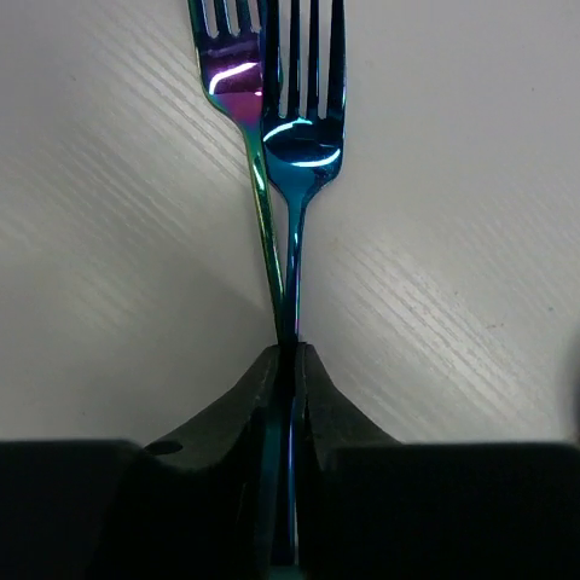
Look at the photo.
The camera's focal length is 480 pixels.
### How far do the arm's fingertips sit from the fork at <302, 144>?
about 63 millimeters

